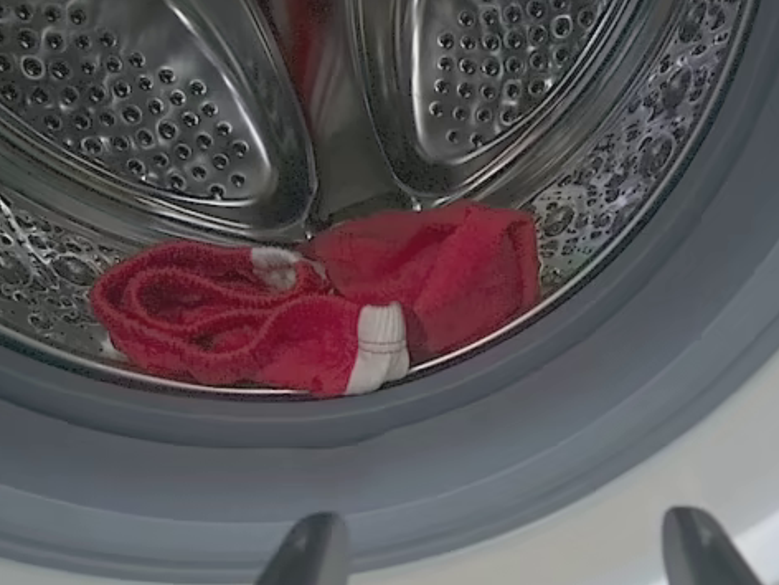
Give me the longest visible dimension of the red garment at [405, 285].
A. 14.5cm
B. 32.7cm
C. 21.8cm
A.
